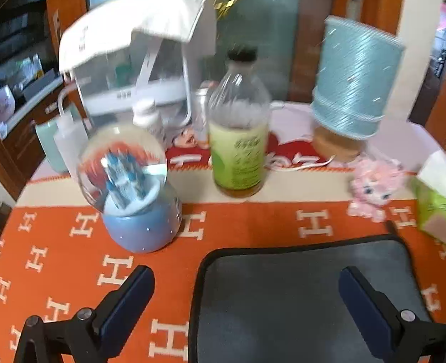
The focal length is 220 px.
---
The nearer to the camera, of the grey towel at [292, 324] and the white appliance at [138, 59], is the grey towel.
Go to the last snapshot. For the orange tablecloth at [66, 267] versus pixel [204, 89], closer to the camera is the orange tablecloth at [66, 267].
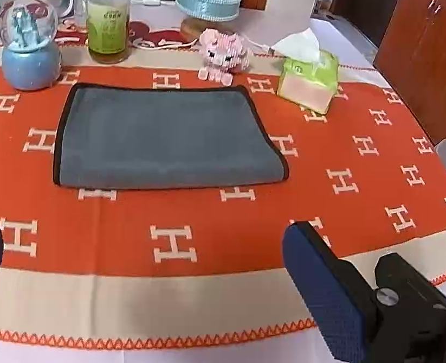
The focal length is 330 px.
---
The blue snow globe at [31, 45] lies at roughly forty-one centimetres from the camera.
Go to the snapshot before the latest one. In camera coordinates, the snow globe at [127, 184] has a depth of twenty-one centimetres.
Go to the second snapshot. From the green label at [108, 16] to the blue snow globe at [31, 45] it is thirteen centimetres.
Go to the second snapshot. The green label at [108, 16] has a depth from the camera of forty-six centimetres.
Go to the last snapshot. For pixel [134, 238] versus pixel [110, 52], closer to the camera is pixel [134, 238].
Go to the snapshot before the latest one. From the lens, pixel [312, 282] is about twenty-one centimetres away.
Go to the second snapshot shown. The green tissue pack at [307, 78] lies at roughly fifty-four centimetres from the camera.
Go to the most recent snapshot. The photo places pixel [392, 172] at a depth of fifty-three centimetres.
